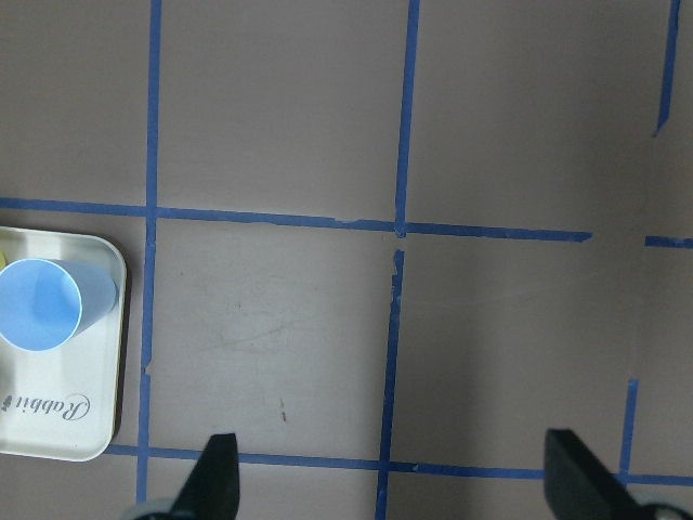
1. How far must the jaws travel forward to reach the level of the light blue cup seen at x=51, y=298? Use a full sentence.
The approach-axis offset between the TCP and the light blue cup seen at x=51, y=298 is 30.9 cm.
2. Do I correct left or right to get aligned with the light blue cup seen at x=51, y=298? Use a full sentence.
To center on the light blue cup seen at x=51, y=298, the arm must translate left.
